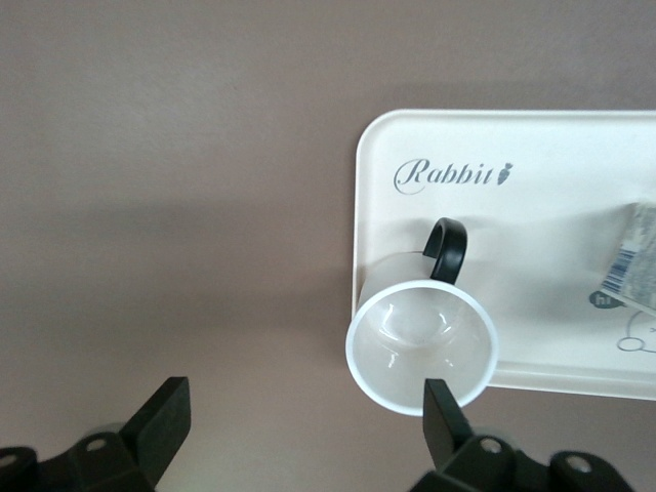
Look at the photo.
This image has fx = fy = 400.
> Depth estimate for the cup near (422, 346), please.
It's 0.340 m away.
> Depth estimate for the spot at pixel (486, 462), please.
It's 0.098 m away.
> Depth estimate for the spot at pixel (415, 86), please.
It's 0.293 m away.
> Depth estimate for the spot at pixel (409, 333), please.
It's 0.340 m away.
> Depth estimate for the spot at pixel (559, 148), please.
It's 0.289 m away.
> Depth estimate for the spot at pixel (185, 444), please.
It's 0.412 m away.
